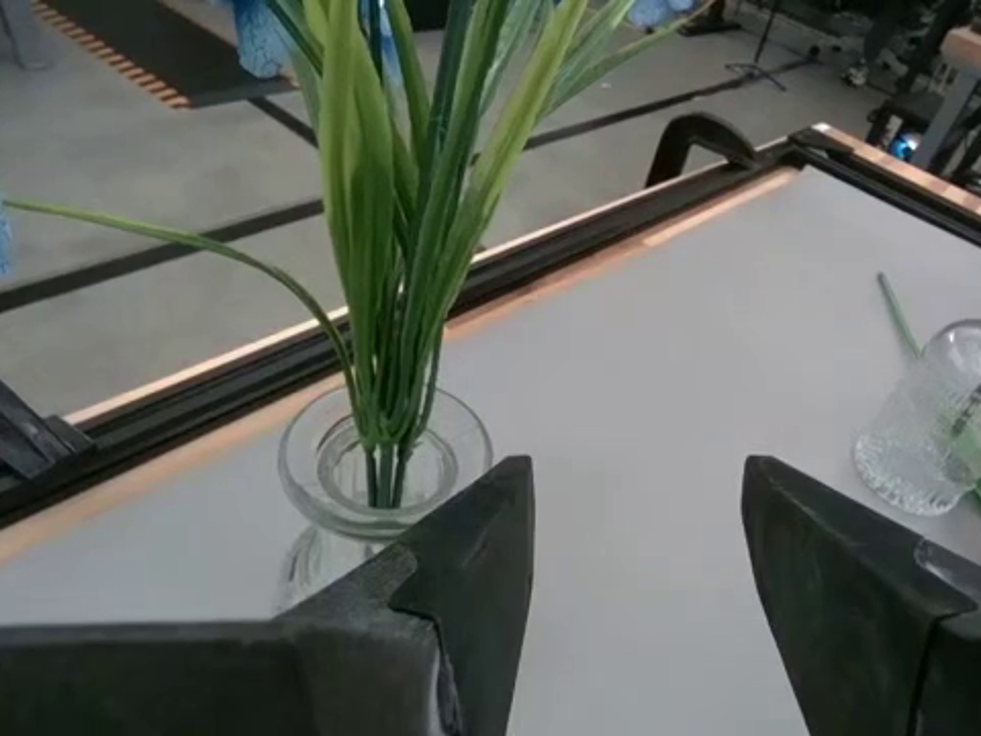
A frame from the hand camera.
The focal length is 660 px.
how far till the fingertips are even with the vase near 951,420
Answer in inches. 8.2
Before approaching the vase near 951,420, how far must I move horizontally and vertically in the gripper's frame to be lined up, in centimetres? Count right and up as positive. [17.7, -7.9]
